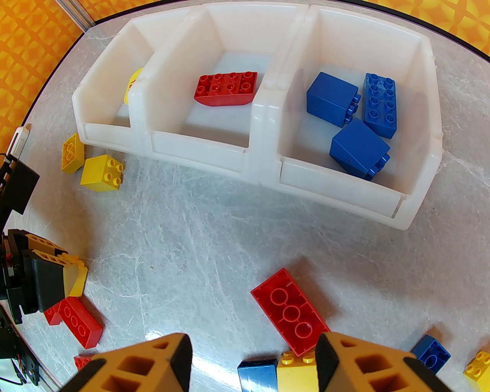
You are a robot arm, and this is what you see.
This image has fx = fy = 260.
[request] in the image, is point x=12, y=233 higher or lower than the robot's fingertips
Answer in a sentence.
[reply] In the image, point x=12, y=233 appears higher than the robot's fingertips.
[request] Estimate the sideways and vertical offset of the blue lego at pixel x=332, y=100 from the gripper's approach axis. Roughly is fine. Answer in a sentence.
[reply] The gripper should go 0.07 metres to the right and 0.08 metres up.
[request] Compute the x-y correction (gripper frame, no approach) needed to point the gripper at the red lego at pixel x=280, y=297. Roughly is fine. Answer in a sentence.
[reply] Move the gripper 0.02 metres to the right and 0.06 metres down.
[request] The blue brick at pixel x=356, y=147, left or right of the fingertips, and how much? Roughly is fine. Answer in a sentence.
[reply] The arm's lateral step to align the jaws with the blue brick at pixel x=356, y=147 is 0.08 metres to the right.
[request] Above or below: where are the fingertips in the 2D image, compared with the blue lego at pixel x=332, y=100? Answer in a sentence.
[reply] In the 2D image, the fingertips are below the blue lego at pixel x=332, y=100.
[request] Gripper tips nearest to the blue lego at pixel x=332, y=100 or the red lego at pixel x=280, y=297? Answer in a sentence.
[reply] The hand is nearer to either the blue lego at pixel x=332, y=100 or the red lego at pixel x=280, y=297, and that one is the red lego.
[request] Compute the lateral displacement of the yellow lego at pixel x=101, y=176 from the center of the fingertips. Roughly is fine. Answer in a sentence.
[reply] Measured sideways from the fingers, the position of the yellow lego at pixel x=101, y=176 is 0.16 metres to the left.
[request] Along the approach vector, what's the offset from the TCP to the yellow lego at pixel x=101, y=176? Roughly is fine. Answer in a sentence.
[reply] The approach-axis offset between the TCP and the yellow lego at pixel x=101, y=176 is 0.17 metres.
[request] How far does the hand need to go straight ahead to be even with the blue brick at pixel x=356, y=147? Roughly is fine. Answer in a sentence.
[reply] The axial distance from the jaws to the blue brick at pixel x=356, y=147 is 0.13 metres.
